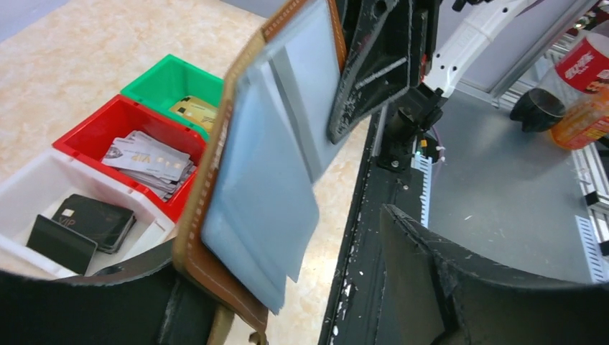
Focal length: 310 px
Prompt: quick q: pixel (18, 228) farther from cam than pixel (577, 271)? Answer yes or no.
Response: no

Prompt: In terms of depth, which comes first from the camera: the green bin at (154, 75) or the red bin at (86, 132)?
Response: red bin

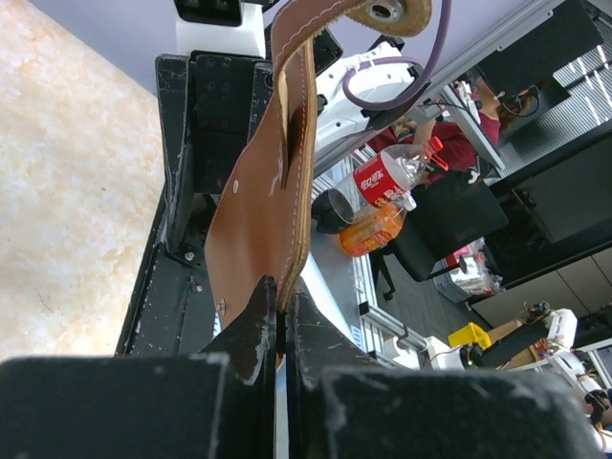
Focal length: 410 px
Prompt: quick q: pixel (138, 237) farther from cam than pixel (519, 152)? Answer yes or no.
Response: no

Prompt: In terms of depth, which comes first from the camera: pixel (518, 265) or pixel (475, 329)?
Response: pixel (475, 329)

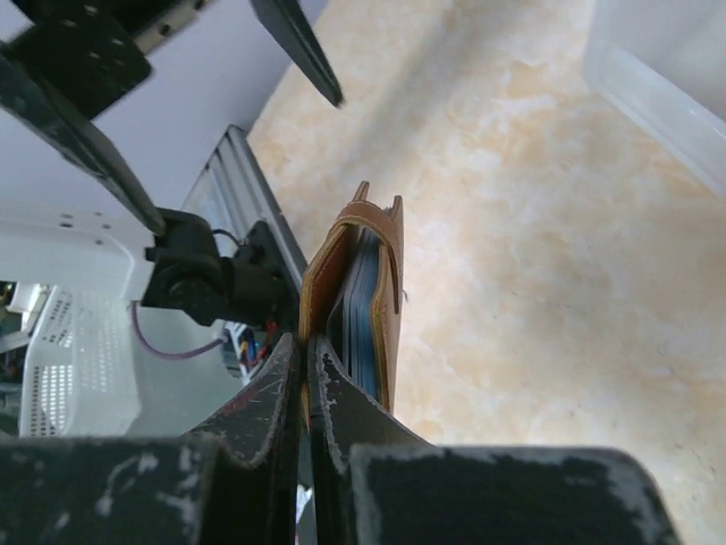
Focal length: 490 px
Prompt: quick q: pixel (212, 221) farther from cam than the card holder at (338, 273)? Answer yes or no.
Response: yes

Prompt: In terms of depth, which comes first from the camera: pixel (673, 309) or the bluish sleeves at (364, 323)?
Response: bluish sleeves at (364, 323)

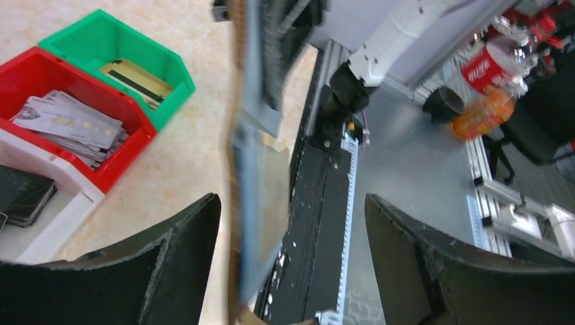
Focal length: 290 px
Prompt: quick q: pixel (544, 147) farther from cam than pixel (435, 156)? Answer yes or no.
Response: yes

Prompt: In terms of depth, which comes first from the camera: pixel (339, 179) or the card holder at (254, 170)?
Response: card holder at (254, 170)

